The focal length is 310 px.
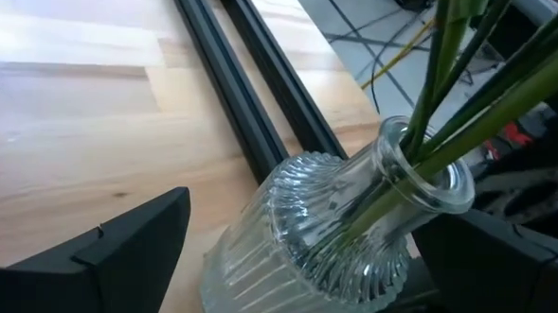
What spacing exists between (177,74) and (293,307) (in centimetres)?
19.8

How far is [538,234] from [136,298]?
0.093m

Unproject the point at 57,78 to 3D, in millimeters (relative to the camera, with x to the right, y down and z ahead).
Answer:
(-138, -49, 188)

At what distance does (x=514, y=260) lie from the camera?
0.212 feet

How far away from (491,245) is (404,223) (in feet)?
0.064

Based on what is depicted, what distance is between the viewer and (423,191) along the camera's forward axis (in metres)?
0.073

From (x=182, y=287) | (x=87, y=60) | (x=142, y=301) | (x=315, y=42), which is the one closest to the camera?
(x=142, y=301)

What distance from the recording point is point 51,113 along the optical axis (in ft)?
0.571

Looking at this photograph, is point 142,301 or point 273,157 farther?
point 273,157

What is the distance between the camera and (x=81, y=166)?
165 mm

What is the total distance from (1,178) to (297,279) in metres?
0.150

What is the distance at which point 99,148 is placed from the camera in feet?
0.577

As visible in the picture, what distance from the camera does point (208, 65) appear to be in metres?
0.253

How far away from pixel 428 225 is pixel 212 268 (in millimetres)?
97

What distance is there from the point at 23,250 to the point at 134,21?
0.192 m

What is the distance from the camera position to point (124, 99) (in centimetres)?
20.2

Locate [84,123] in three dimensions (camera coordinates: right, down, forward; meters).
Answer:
(-0.115, -0.020, 0.180)

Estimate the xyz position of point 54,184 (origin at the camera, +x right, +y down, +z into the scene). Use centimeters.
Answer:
(-11.3, 1.4, 15.4)

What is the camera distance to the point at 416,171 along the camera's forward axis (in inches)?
3.01

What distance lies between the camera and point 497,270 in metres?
0.069

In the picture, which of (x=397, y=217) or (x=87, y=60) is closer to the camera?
(x=397, y=217)

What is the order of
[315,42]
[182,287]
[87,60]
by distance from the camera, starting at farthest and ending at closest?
1. [315,42]
2. [87,60]
3. [182,287]

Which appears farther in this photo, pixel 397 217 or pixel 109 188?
pixel 109 188
